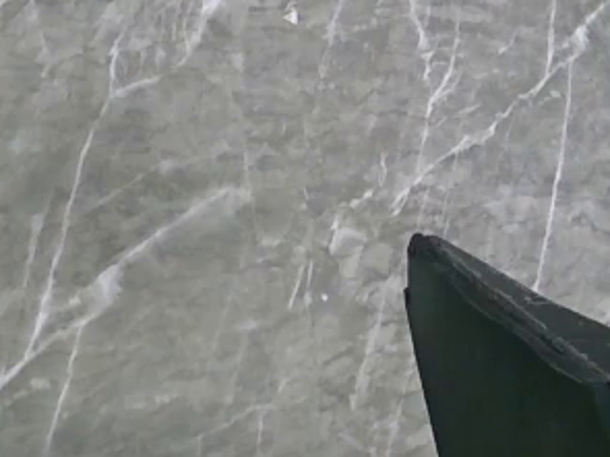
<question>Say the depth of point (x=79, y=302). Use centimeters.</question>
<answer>37.6 cm</answer>
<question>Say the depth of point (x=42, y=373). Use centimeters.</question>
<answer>36.3 cm</answer>
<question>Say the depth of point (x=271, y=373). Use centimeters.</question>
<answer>42.3 cm</answer>
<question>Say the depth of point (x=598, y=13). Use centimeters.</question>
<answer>59.4 cm</answer>
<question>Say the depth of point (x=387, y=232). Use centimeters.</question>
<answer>47.2 cm</answer>
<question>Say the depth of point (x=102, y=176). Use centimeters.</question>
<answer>38.9 cm</answer>
